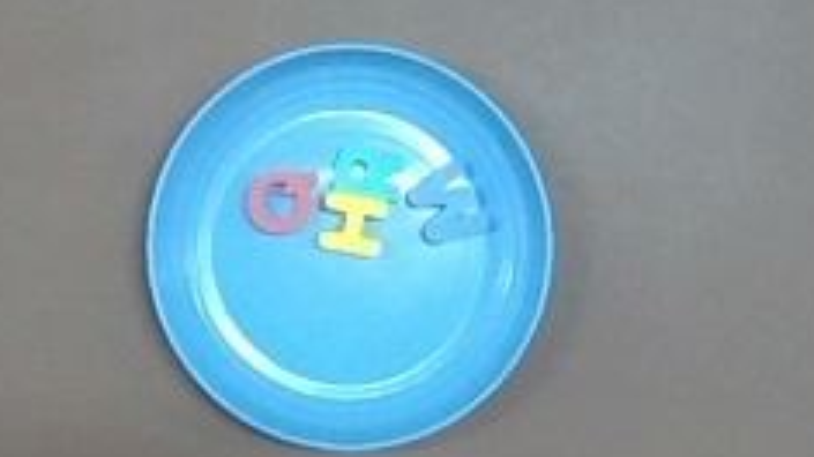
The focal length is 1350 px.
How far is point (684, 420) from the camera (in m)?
0.683
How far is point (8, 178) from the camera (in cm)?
67.7
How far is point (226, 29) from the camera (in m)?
0.667
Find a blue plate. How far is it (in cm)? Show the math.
Pixel: (351, 223)
Opposite edges: (150, 247), (552, 247)
Size in the image = 552 - 150 = 402 px
Real size: about 19.7 cm
Depth = focal length * real size / size in the image = 1350 * 19.7 / 402 = 66.2 cm
